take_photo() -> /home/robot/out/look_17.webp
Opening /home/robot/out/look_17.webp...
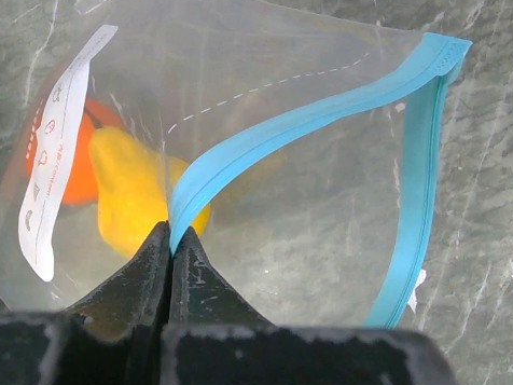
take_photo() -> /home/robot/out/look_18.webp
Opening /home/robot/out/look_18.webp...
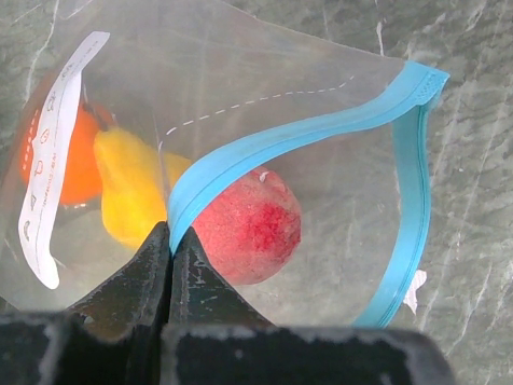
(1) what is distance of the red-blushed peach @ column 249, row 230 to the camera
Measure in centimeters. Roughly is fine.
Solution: 23
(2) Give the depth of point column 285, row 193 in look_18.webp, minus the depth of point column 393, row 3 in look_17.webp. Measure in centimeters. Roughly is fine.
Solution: -9
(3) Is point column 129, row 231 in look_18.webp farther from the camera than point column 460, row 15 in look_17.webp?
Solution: no
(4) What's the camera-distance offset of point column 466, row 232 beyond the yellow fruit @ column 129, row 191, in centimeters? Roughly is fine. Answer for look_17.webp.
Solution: 9
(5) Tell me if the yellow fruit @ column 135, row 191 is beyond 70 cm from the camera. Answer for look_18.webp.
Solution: no
